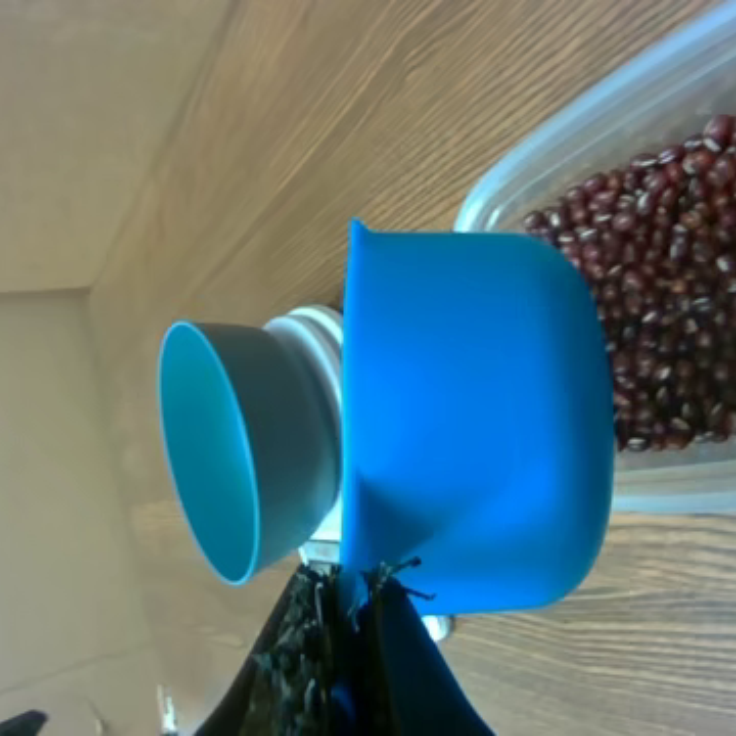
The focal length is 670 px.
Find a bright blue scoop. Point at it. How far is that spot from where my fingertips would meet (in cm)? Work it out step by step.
Where the fingertips would meet: pixel (361, 608), depth: about 9.5 cm
Bright blue scoop: pixel (479, 387), depth: about 10.7 cm
Ahead = object depth - fingertip depth = 10.7 - 9.5 = 1.2 cm
Right of the fingertips: about 1.9 cm
Down from the fingertips: about -3.1 cm
Straight-line distance = sqrt(ahead^2 + right^2 + down^2) = sqrt(1.2^2 + 1.9^2 + (-3.1)^2) = 3.8 cm
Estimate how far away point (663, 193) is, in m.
0.204
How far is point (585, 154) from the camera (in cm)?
20.2
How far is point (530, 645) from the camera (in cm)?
34.0
